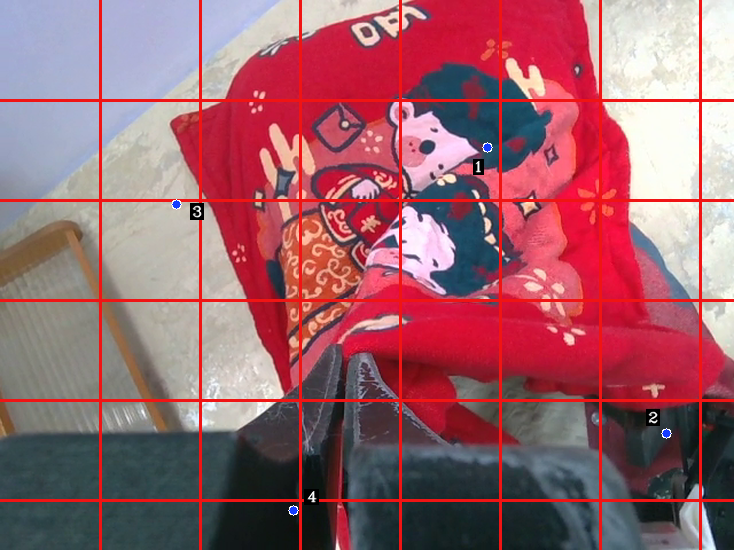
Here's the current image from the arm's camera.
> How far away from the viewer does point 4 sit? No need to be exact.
About 2 inches
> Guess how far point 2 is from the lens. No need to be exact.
About 10 inches
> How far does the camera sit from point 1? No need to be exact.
About 17 inches
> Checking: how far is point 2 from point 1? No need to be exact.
About 11 inches
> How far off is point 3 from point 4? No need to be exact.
About 22 inches
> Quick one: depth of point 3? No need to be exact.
About 21 inches
